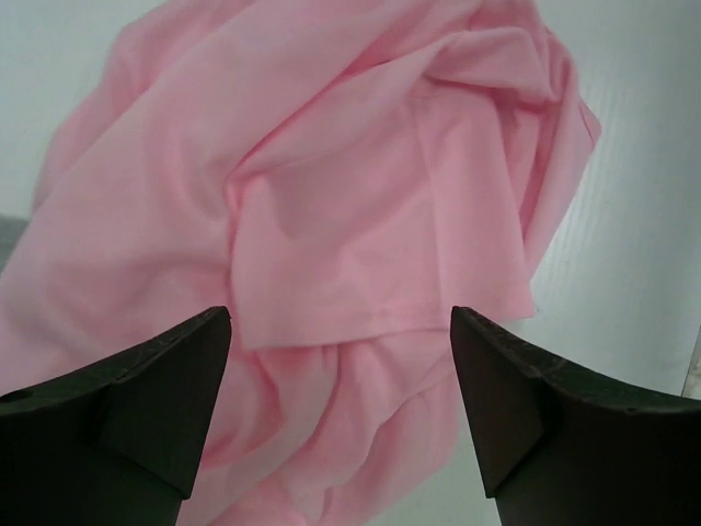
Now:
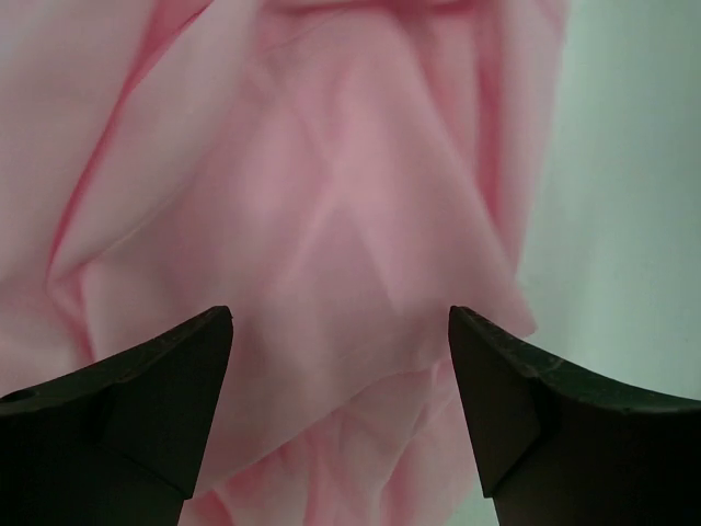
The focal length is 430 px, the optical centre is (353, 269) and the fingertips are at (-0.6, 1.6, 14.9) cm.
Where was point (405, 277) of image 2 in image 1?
[453, 256]
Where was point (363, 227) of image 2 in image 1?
[437, 216]
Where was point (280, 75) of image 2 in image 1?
[414, 114]
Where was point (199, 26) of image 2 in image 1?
[386, 67]
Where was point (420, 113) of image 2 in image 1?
[495, 162]
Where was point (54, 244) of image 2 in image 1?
[245, 156]
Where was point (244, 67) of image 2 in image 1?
[399, 99]
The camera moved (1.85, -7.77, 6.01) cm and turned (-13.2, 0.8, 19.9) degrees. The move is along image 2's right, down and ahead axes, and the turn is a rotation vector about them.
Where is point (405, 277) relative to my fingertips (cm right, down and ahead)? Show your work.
Match in image 1: (453, 256)
Lens distortion: small
Corrected for the turn = (453, 256) rotated by (13.2, -0.8, -19.9) degrees = (423, 122)
Shift in y = 122 − 277 = -155 px
Pixels from centre = 122 − 269 = -147 px
Depth = (focal length × move down − pixels from centre × move ahead) / shift = (430 × (-7.77) − (-147) × 6.01) / (-155) = (-3341.1 − (-883.47)) / (-155) = -2457.63 / (-155) = 15.9 cm
Right of the camera = (x − centre x) × depth / focal length = (405 − 353) × 15.9 / 430 = 1.9 cm
Down from the camera = (y − centre y) × depth / focal length = (277 − 269) × 15.9 / 430 = 0.3 cm
Offset = (right, down, depth) − fingertips = (1.9, 0.3, 15.9) − (-0.6, 1.6, 14.9) = (2.5, -1.3, 1.0) cm
Between the fingers? no
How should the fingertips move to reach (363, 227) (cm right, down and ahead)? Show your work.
Match in image 1: (437, 216)
Lens distortion: small
Corrected for the turn = (437, 216) rotated by (13.2, -0.8, -19.9) degrees = (394, 86)
Shift in y = 86 − 227 = -141 px
Pixels from centre = 86 − 269 = -183 px
Depth = (focal length × move down − pixels from centre × move ahead) / shift = (430 × (-7.77) − (-183) × 6.01) / (-141) = (-3341.1 − (-1099.83)) / (-141) = -2241.27 / (-141) = 15.9 cm
Right of the camera = (x − centre x) × depth / focal length = (363 − 353) × 15.9 / 430 = 0.4 cm
Down from the camera = (y − centre y) × depth / focal length = (227 − 269) × 15.9 / 430 = -1.6 cm
Offset = (right, down, depth) − fingertips = (0.4, -1.6, 15.9) − (-0.6, 1.6, 14.9) = (1.0, -3.2, 1.0) cm
Between the fingers? no
